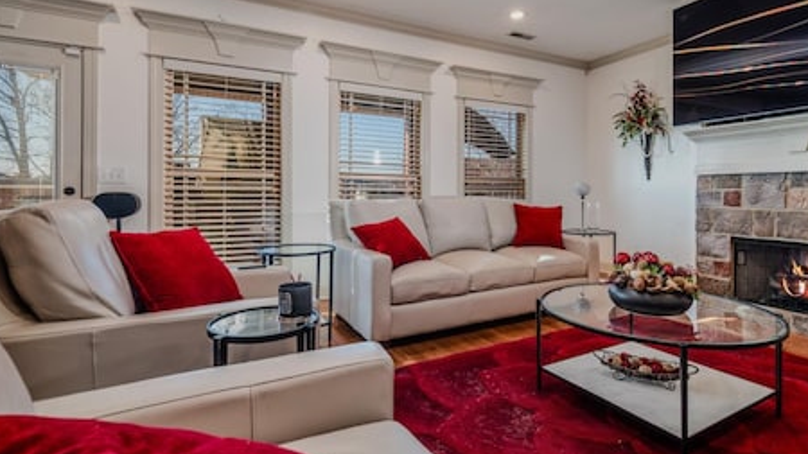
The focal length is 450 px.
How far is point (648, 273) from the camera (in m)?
2.02
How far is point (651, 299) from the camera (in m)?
1.99
